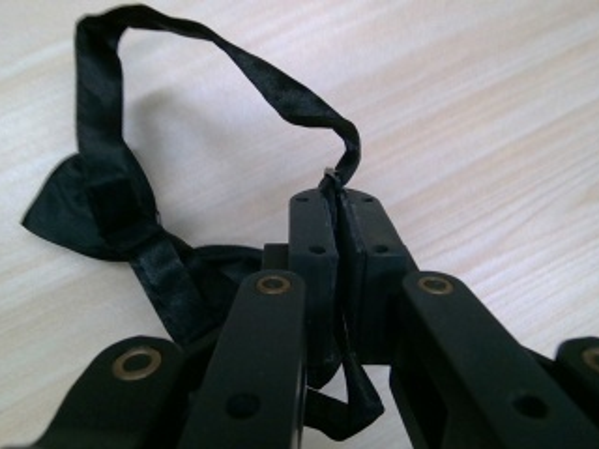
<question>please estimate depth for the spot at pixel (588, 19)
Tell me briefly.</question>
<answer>203 millimetres from the camera.</answer>
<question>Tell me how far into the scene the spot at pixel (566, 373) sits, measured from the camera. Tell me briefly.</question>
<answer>59 millimetres from the camera.</answer>
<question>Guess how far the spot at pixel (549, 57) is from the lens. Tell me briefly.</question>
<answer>196 millimetres from the camera.</answer>
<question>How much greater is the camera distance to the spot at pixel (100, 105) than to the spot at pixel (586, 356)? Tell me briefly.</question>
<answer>Just about 78 millimetres.</answer>
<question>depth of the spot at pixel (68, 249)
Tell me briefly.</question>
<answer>Close to 158 millimetres.</answer>
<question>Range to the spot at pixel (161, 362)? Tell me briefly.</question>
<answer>62 millimetres or so.</answer>
